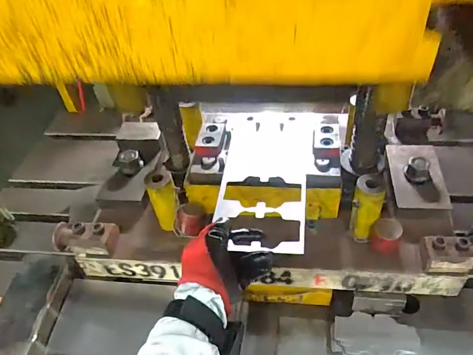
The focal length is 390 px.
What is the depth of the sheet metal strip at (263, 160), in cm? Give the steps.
Edge pixels: (276, 114), (276, 254)
Real span ≈ 20.5 cm
Apparent span = 254 - 114 = 140 px
Depth = focal length · real span / apparent span = 390 · 20.5 / 140 = 57.1 cm
